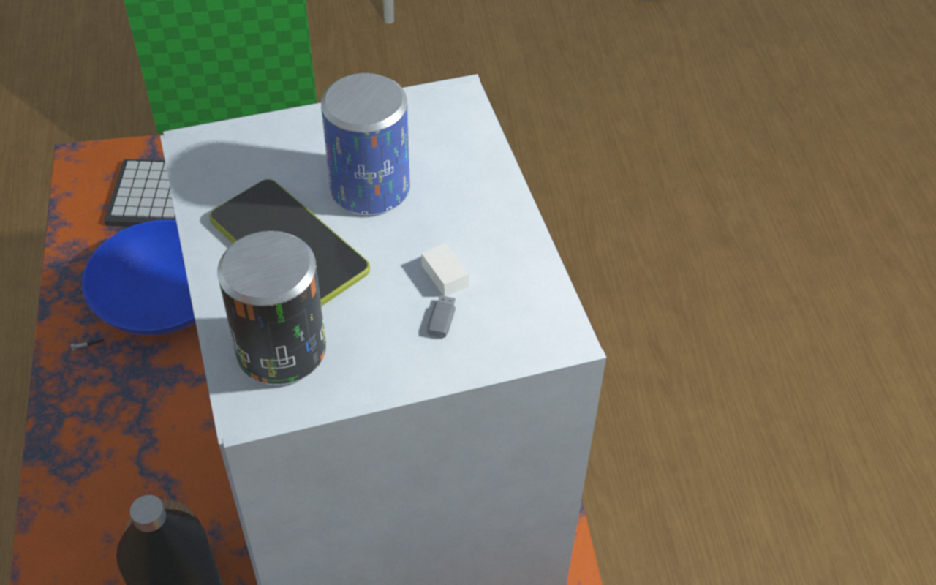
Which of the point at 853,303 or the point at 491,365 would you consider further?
the point at 853,303

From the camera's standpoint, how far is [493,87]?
3107mm

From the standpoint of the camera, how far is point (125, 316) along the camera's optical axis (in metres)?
1.628

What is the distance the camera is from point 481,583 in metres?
1.240

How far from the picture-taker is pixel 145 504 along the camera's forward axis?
1105mm

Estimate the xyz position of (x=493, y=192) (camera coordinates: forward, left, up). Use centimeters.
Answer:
(109.8, -2.4, 9.2)

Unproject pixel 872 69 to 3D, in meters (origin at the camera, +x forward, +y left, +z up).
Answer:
(3.175, -1.082, 0.597)

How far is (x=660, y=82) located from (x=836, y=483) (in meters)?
1.226

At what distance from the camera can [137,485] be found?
4.828 ft

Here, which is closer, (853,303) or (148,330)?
(148,330)

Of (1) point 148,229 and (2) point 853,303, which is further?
(2) point 853,303

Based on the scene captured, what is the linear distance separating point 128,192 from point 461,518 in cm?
89.4

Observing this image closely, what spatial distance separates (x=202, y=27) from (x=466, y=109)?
1.379 metres

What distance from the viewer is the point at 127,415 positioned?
5.041ft

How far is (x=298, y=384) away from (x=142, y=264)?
805 millimetres

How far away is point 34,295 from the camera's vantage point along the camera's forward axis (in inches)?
104.02

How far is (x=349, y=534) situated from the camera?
1.080 metres
